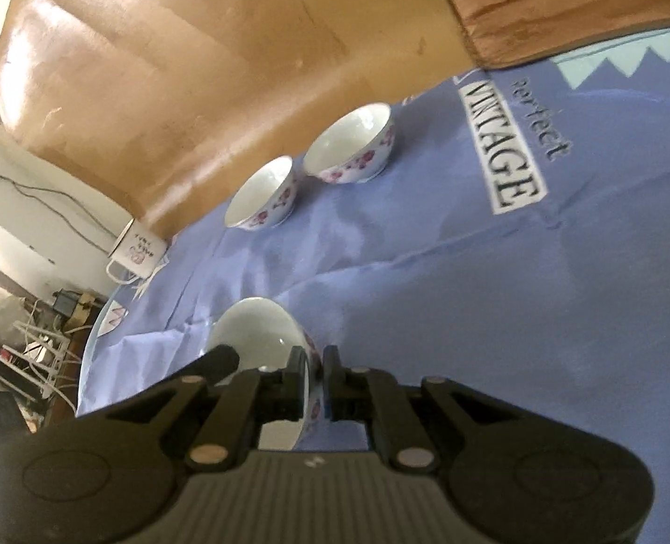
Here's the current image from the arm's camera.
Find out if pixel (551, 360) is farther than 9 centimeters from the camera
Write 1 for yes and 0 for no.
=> 1
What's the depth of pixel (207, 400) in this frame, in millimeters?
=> That's 79 millimeters.
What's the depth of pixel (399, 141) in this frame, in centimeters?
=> 29.4 centimeters.
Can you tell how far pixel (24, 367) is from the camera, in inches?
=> The camera is 20.8 inches from pixel (24, 367).
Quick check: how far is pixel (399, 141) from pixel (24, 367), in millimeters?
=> About 859 millimeters.
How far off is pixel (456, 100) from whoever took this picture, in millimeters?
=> It's about 274 millimeters away.
